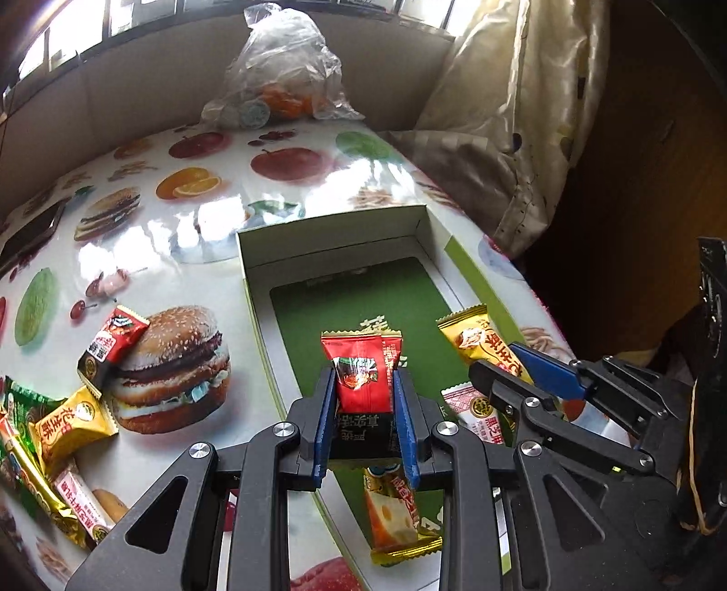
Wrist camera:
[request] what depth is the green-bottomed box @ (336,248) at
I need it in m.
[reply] 0.210
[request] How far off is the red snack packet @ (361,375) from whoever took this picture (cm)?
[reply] 11.5
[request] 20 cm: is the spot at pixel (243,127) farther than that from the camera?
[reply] Yep
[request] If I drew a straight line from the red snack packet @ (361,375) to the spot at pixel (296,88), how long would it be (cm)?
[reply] 38.7
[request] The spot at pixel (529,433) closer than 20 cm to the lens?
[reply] Yep
